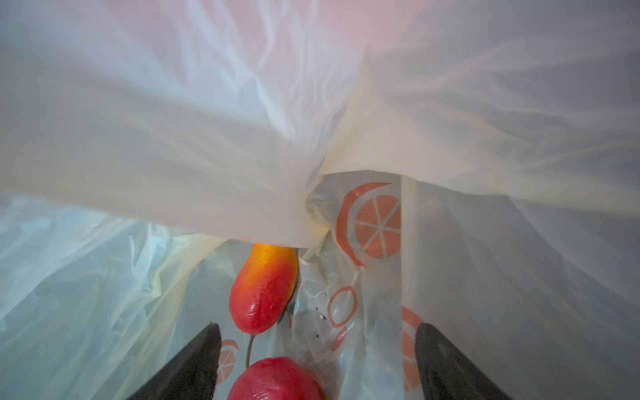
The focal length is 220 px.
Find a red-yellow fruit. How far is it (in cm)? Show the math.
Location: (263, 286)
Edge pixels: (238, 275), (288, 300)
Apparent size = sqrt((288 - 238)^2 + (300 - 275)^2) = 56 px
Actual size: about 4.9 cm
Depth = focal length * actual size / apparent size = 220 * 4.9 / 56 = 19.2 cm
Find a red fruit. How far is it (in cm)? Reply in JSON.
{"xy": [274, 379], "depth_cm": 15.0}
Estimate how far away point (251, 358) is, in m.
0.21
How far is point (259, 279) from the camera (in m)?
0.19
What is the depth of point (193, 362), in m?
0.07
